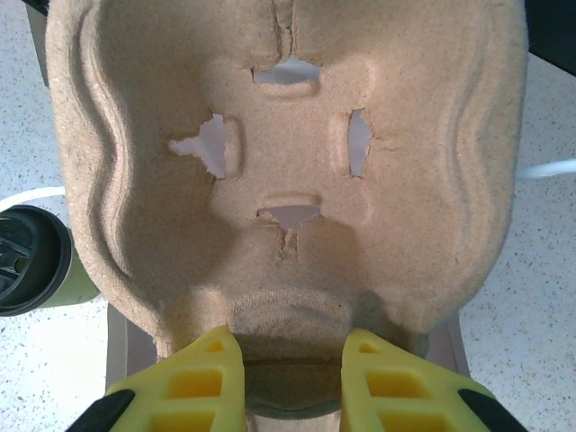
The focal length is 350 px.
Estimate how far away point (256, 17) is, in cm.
8.7
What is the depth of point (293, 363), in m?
0.087
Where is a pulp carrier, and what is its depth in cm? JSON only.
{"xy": [288, 181], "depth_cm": 12.0}
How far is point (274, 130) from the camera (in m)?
0.117
